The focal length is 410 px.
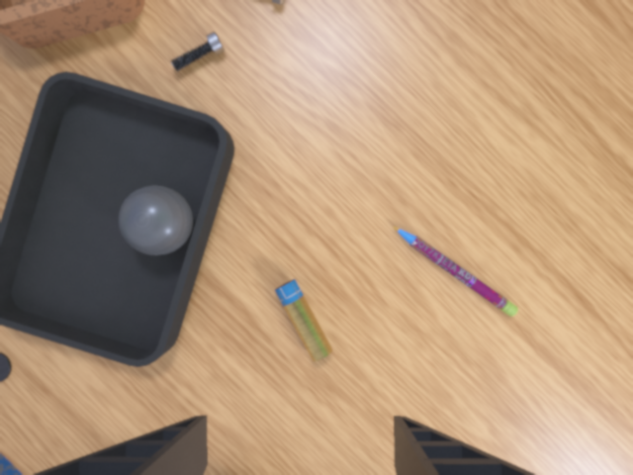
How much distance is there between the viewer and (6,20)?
0.742ft

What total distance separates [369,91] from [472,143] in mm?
72

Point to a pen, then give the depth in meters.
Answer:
[459,273], 0.248 meters

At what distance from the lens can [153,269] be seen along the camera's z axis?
0.254m

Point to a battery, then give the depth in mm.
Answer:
(304, 320), 243 mm

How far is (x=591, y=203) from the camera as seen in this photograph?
10.01 inches

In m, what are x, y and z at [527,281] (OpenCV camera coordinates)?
(0.133, 0.028, 0.255)

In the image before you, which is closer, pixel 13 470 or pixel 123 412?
pixel 123 412

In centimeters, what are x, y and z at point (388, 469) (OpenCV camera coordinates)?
(4.6, 14.7, 25.8)

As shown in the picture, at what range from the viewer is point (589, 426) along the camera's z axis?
0.256 metres

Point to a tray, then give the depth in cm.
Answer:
(76, 218), 25.4 cm

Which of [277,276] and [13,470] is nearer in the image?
[277,276]

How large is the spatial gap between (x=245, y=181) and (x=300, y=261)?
0.201ft

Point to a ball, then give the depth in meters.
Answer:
[155, 220], 0.215 meters

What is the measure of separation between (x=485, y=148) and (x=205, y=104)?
0.178 metres

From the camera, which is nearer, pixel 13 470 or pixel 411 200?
pixel 411 200

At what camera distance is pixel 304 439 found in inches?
10.16

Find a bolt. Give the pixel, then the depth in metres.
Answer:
(199, 51), 0.246 metres

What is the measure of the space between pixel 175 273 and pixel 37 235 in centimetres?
9.0

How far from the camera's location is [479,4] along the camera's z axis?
25.3cm

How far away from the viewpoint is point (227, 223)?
25.6 centimetres

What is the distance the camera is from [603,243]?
25.5cm
